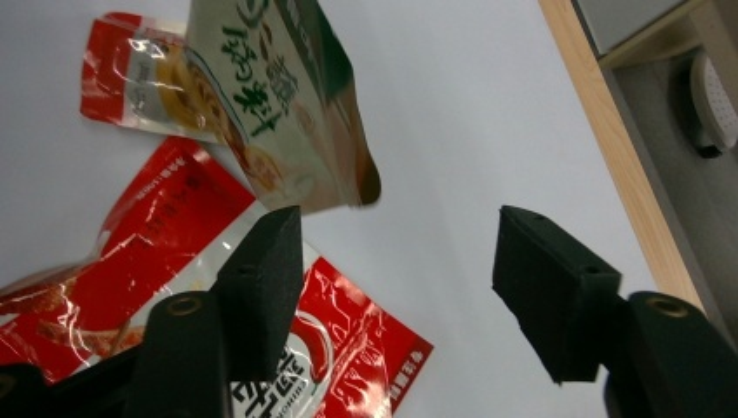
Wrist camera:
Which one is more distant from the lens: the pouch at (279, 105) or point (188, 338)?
The pouch at (279, 105) is further.
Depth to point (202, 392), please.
It's 5 centimeters away.
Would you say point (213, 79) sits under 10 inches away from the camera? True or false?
true
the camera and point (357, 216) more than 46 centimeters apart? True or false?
false
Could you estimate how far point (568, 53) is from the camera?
It's about 44 centimeters away.
